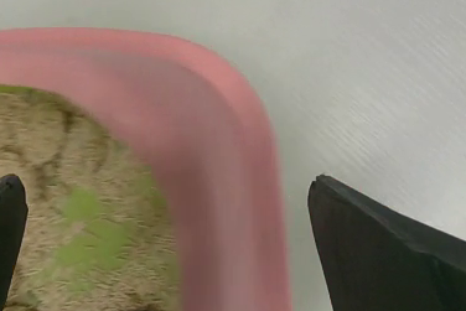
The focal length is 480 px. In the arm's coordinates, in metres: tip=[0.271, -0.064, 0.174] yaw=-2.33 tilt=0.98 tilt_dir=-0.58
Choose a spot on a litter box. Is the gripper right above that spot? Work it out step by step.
Litter box: pixel (236, 263)
Going straight down, the gripper lands at: (230, 177)
Offset right in the image: about 0.001 m
Offset up in the image: about -0.052 m
Image right, in the arm's axes = (cos(yaw), sin(yaw)) = (cos(-2.33), sin(-2.33)) = (-0.688, -0.725)
Image up, in the arm's axes = (-sin(yaw), cos(yaw)) = (0.725, -0.688)
Move = offset right * image right + offset up * image up = 0.001 * (-0.688, -0.725) + (-0.052) * (0.725, -0.688) = (-0.038, 0.035) m
Target = tip + move = (0.271, -0.064) + (-0.038, 0.035) = (0.233, -0.029) m
Distance to move = sqrt((-0.038)^2 + 0.035^2) = 0.052 m
Lined up (within 0.02 m)? 0.052 >= 0.02, so no
